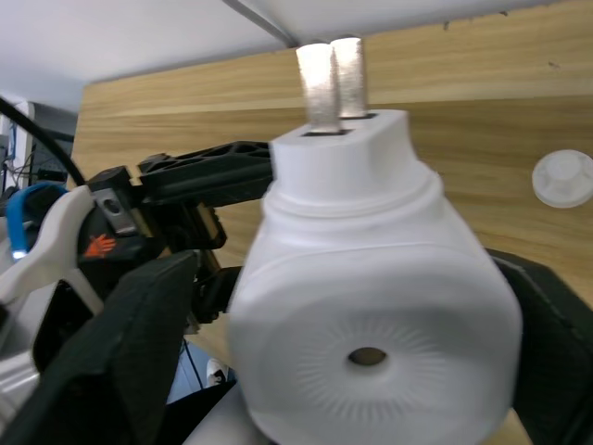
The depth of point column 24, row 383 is 9.4cm.
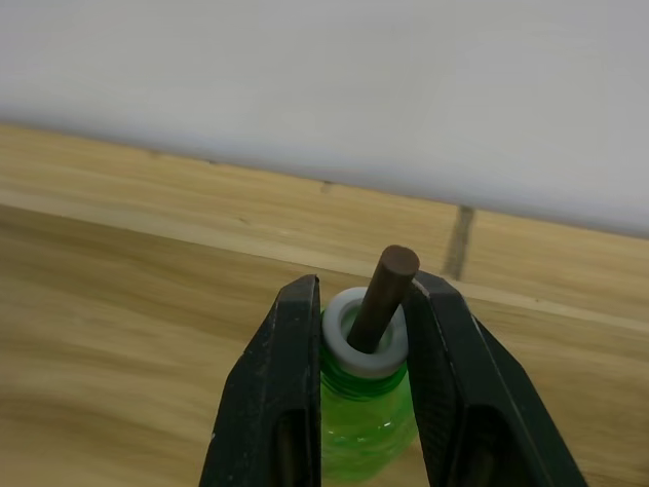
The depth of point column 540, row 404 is 6.1cm.
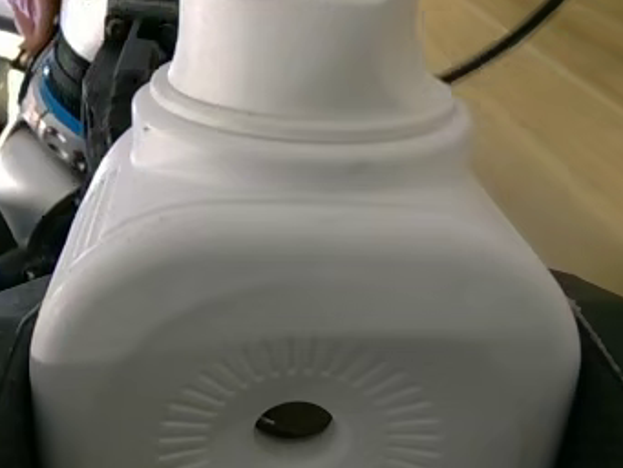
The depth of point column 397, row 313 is 7.0cm.
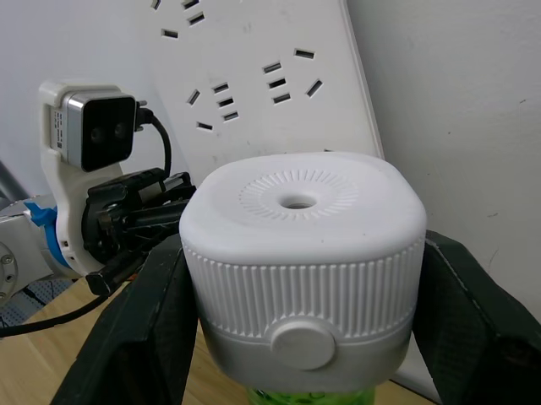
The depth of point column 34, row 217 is 20.4cm.
